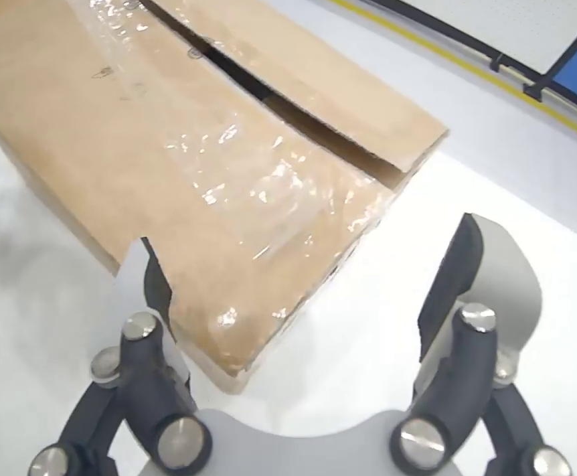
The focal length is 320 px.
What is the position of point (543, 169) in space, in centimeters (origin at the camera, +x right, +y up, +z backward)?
(130.2, 33.5, -152.9)

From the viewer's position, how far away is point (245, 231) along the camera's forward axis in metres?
0.179

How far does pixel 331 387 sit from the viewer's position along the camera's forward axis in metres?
0.310

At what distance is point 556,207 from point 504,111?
0.662 metres

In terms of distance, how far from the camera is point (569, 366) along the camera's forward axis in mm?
355

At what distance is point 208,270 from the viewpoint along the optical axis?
6.72 inches

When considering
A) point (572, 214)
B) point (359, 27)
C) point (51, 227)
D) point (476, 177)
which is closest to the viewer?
point (51, 227)

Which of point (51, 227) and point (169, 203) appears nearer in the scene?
point (169, 203)

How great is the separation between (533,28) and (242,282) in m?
2.442

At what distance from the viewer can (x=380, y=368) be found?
1.062 feet

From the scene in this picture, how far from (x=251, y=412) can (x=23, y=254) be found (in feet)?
0.830

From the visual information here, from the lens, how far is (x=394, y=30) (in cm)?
190.8

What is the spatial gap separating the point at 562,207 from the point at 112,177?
1868 mm

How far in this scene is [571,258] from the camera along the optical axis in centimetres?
43.1

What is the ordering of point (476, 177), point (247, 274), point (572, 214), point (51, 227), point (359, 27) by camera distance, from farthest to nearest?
point (359, 27) → point (572, 214) → point (476, 177) → point (51, 227) → point (247, 274)

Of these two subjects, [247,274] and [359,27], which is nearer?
[247,274]

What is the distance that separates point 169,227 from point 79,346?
18.4 centimetres

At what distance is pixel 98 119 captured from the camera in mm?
197

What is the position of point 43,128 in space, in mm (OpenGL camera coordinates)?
(-144, 63, -192)

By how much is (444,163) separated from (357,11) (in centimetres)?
199.8

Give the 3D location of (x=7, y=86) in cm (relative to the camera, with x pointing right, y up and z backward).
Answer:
(-17.5, 9.3, -19.8)

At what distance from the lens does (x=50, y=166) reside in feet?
0.607

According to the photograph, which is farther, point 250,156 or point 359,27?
point 359,27
